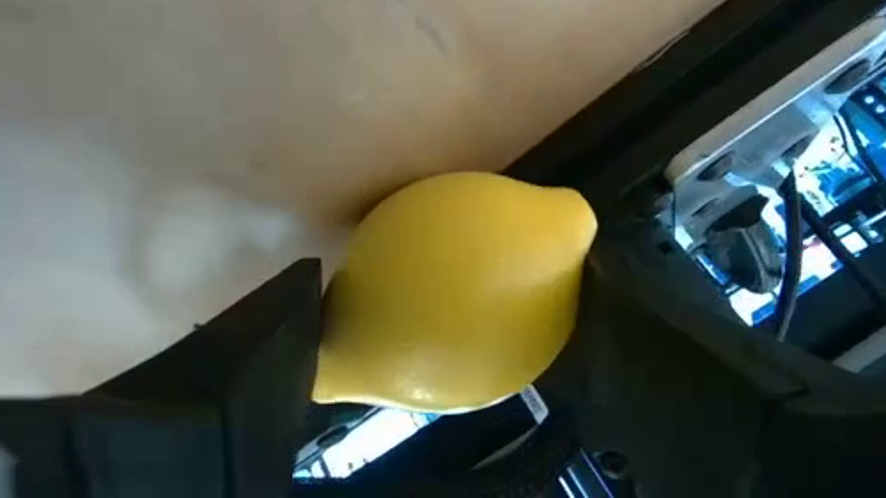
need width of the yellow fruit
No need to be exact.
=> 42 millimeters.
